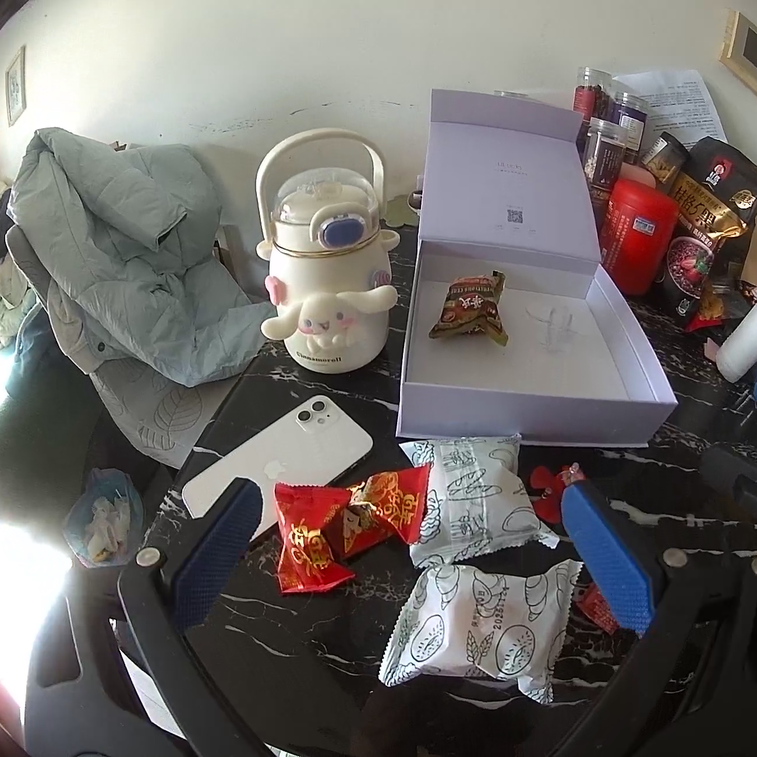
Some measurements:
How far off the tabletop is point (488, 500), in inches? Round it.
2
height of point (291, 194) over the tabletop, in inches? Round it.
6
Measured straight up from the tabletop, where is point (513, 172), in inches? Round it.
5
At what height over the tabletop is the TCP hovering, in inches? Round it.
5
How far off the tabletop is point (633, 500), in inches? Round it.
0
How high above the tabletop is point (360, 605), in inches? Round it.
0
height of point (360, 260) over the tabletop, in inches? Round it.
4
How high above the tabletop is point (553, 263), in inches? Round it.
2
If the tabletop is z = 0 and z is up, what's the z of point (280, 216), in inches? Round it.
6
